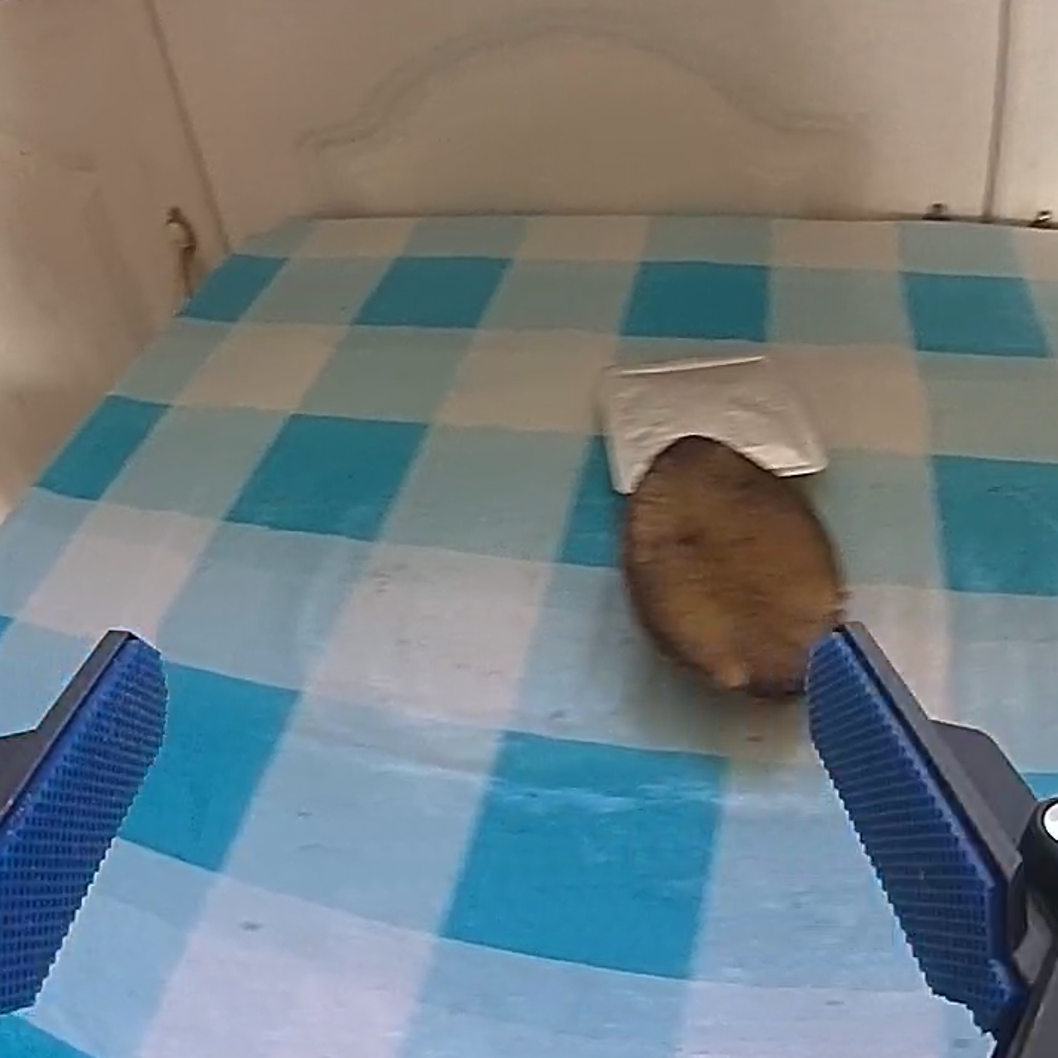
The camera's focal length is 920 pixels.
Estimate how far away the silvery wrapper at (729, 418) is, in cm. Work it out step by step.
Physical size ≈ 6.5 cm
Edge pixels: (606, 432), (805, 411)
Size in pixels = √((805 - 606)² + (432 - 411)²) = 200 px
Depth = focal length · physical size / size in pixels = 920 · 6.5 / 200 = 29.9 cm
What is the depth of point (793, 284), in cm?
35.3
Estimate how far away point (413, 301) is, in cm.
38.2
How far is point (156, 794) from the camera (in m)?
0.211
